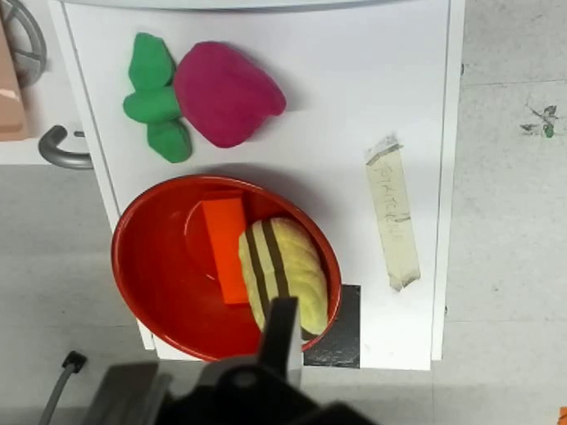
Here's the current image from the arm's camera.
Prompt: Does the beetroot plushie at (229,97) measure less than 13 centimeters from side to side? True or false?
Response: True

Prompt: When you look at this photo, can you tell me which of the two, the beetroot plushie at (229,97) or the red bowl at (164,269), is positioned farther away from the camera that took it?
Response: red bowl

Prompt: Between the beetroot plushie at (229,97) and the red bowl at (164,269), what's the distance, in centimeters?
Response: 16.4

